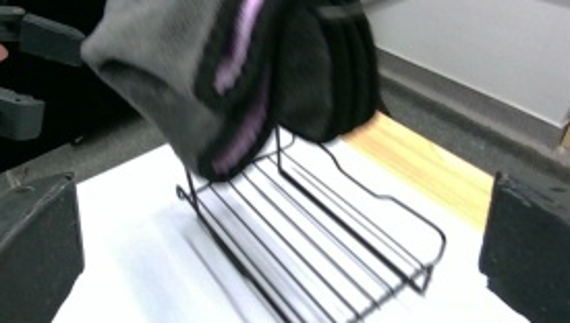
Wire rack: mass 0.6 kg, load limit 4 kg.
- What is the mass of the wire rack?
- 0.6 kg
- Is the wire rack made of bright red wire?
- No, the wire is black.
- depth of the rack located at x=320, y=253
I need it in inches.
- Roughly 16.5 in from the viewpoint.
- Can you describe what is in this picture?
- A dark grey and black fabric item with purple trim is above a black wire rack on a white surface, with dark gripper parts at the edges.
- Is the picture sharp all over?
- No, the fabric item in particular looks blurry.
- What distance separates the point at x=544, y=235 from the camera? I need it in inches.
- 3.3 in or so.
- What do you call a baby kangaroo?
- A joey.
- distance camera the point at x=216, y=257
I need it in inches.
- The point at x=216, y=257 sits about 16.5 in away.
- I'd like the distance from the camera to the point at x=454, y=170. I need it in inches.
- Approximately 20.6 in.
